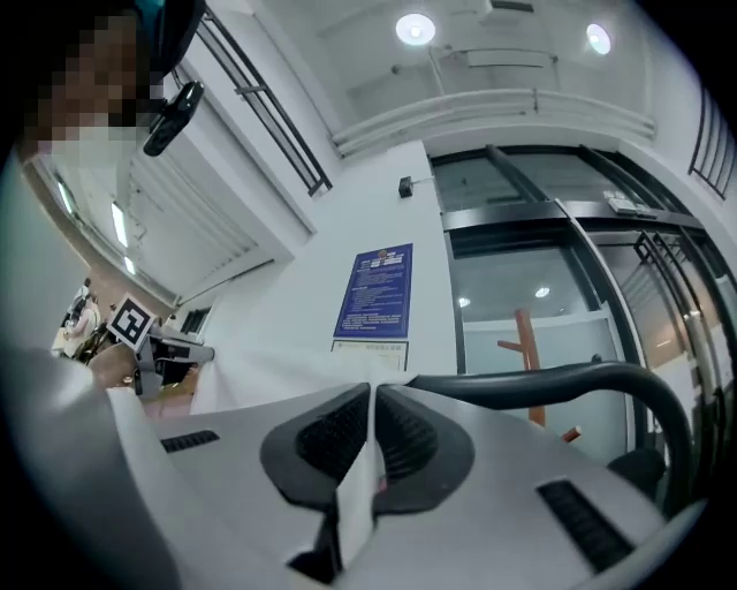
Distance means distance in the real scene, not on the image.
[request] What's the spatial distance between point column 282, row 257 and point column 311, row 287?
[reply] roughly 573 millimeters
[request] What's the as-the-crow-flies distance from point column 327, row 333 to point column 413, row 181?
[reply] roughly 1232 millimeters
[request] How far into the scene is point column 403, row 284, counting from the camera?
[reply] roughly 670 millimeters
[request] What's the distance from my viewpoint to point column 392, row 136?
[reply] roughly 2080 millimeters
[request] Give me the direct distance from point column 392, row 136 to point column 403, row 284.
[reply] roughly 2776 millimeters
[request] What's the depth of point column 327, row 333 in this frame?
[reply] roughly 697 millimeters
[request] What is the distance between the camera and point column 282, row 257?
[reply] roughly 1272 millimeters
